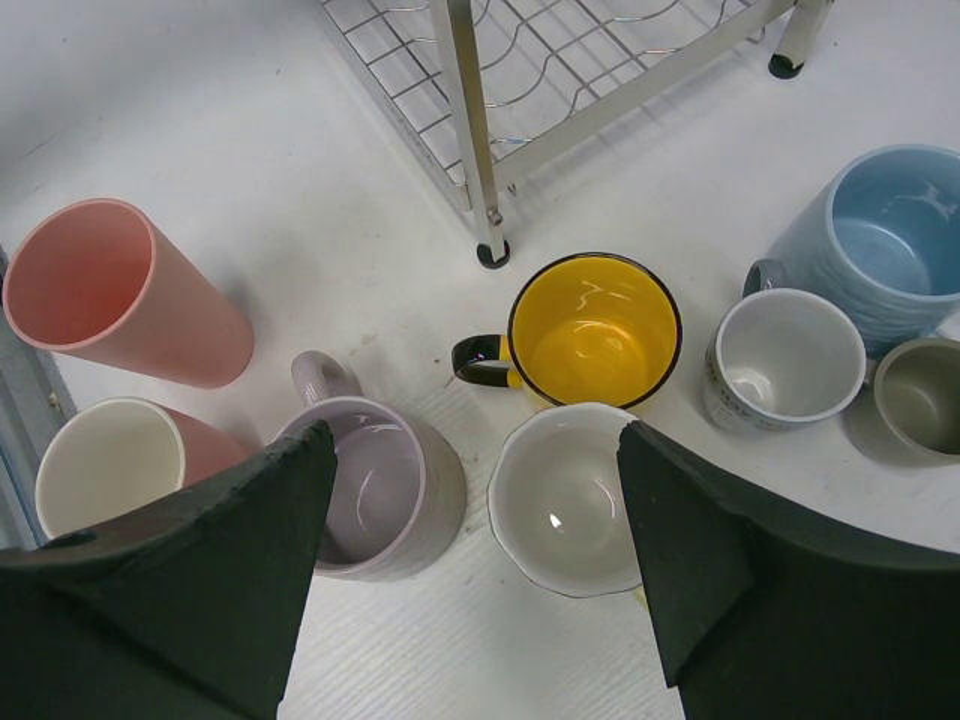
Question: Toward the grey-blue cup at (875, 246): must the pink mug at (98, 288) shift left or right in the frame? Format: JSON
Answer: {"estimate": "right"}

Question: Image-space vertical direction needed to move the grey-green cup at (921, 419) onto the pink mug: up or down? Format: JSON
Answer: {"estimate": "up"}

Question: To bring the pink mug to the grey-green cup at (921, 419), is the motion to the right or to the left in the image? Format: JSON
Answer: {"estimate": "right"}

